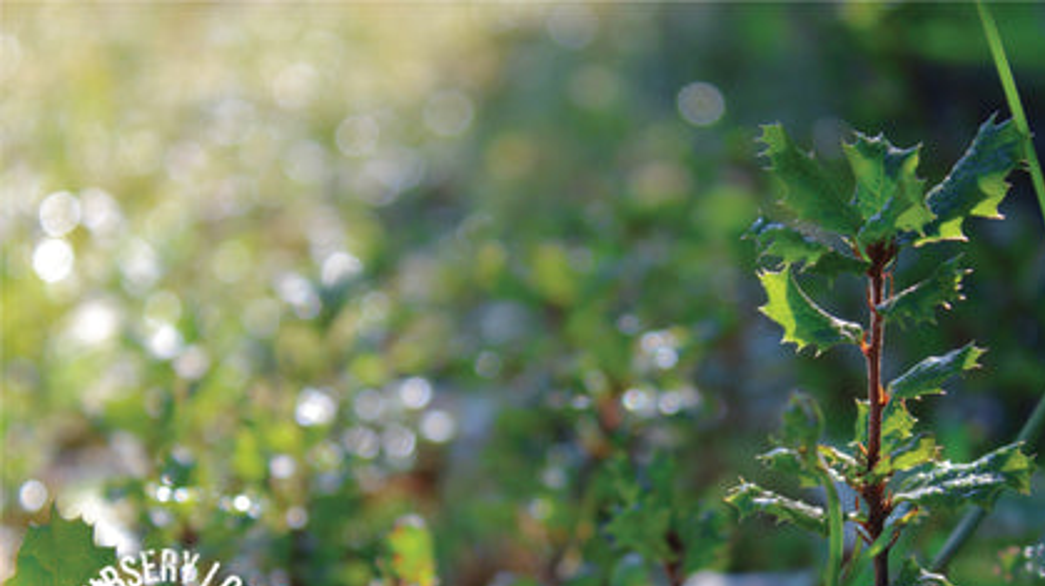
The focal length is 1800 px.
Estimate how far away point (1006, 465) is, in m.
0.32
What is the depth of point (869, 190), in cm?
32.6
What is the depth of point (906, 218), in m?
0.32
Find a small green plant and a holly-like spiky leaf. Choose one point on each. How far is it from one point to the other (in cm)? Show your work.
Small green plant: at (866, 465), depth ≈ 33.5 cm
Holly-like spiky leaf: at (968, 480), depth ≈ 32.0 cm
Gap across the image ≈ 1.6 cm
Depth gap = 33.5 − 32.0 = 1.5 cm
Distance = √(gap across the image² + depth gap²) = √(1.6² + 1.5²) = 2.2 cm
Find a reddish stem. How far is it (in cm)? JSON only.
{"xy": [876, 507], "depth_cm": 33.6}
